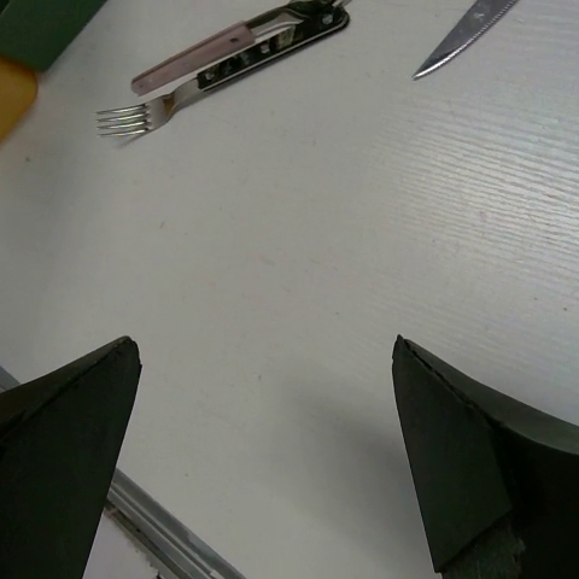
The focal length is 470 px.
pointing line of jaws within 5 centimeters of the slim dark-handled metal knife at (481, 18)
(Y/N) N
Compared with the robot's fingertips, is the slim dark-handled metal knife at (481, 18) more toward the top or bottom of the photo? top
